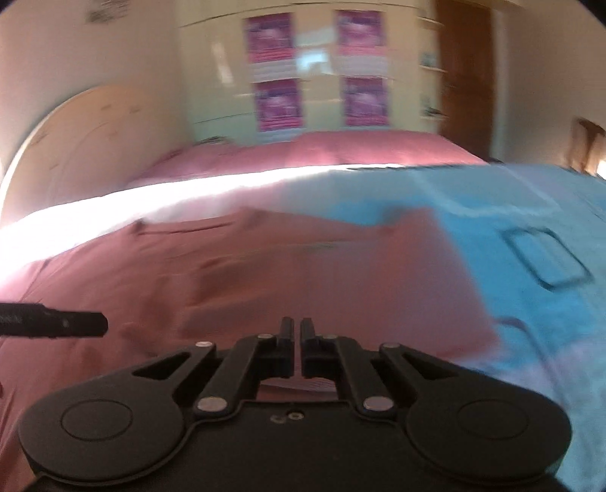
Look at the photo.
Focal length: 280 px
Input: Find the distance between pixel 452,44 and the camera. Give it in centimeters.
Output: roughly 201.9 centimeters
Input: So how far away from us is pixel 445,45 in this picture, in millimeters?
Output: roughly 2041 millimeters
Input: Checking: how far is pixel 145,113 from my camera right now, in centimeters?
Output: roughly 143.0 centimeters
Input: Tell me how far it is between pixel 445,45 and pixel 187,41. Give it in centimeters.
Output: roughly 252.1 centimeters
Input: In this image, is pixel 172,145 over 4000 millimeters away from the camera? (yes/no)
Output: no
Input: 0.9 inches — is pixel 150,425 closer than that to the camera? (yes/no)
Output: no
